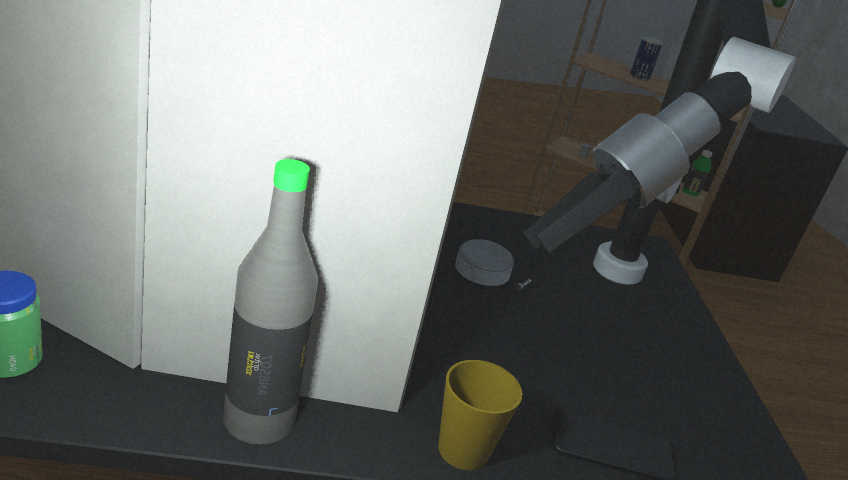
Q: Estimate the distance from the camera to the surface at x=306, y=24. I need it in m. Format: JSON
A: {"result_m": 0.660}
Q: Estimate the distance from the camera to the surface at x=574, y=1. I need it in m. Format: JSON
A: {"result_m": 4.092}
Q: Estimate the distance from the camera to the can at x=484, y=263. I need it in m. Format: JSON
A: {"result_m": 1.132}
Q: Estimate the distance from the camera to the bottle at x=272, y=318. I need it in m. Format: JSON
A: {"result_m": 0.715}
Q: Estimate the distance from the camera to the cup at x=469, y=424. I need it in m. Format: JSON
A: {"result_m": 0.782}
